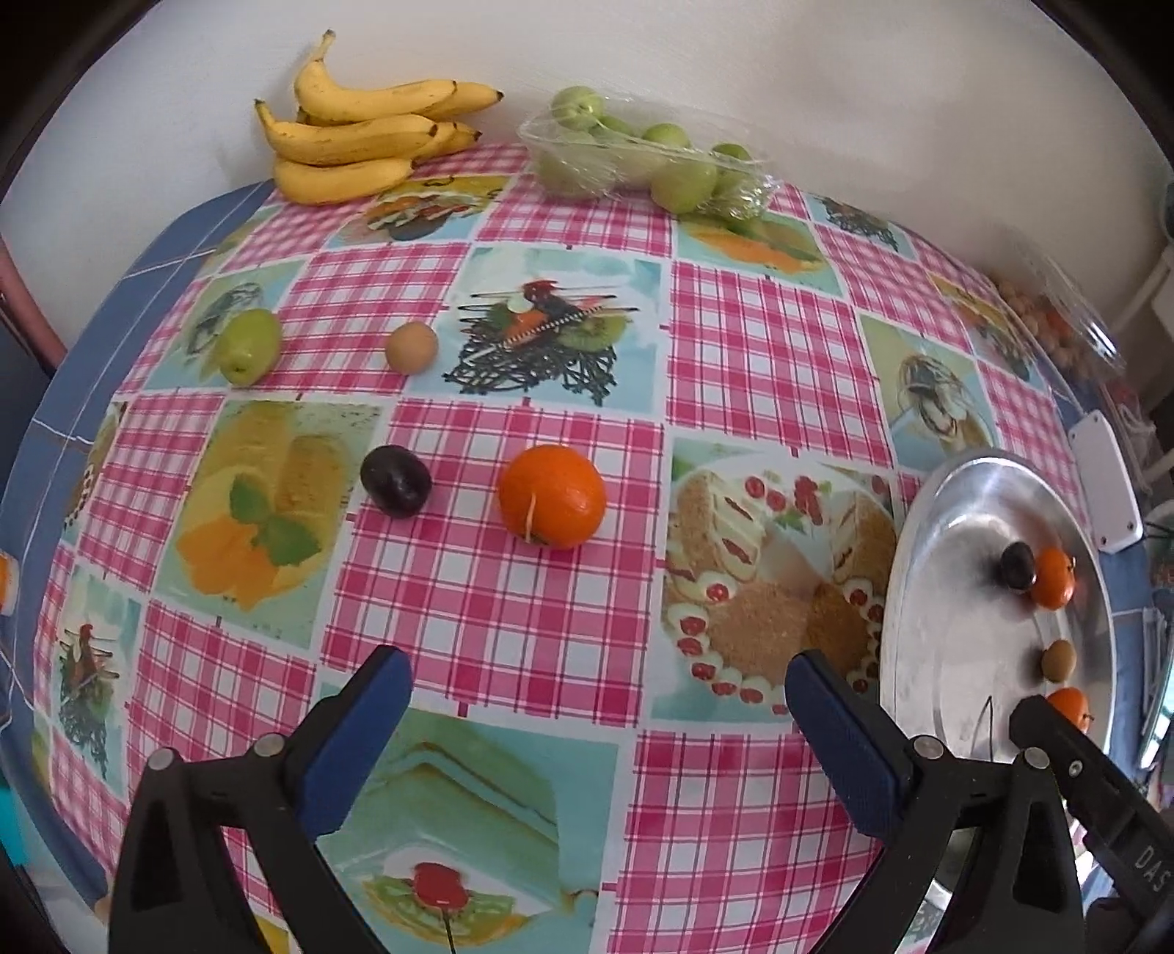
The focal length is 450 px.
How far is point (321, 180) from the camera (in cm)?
24.6
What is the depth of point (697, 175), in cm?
22.2
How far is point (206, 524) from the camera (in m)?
0.158
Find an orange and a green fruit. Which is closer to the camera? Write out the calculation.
Orange: at (552, 494), depth ≈ 14.0 cm
Green fruit: at (246, 352), depth ≈ 16.7 cm
Comparison: 14.0 < 16.7
Closer to the camera: orange
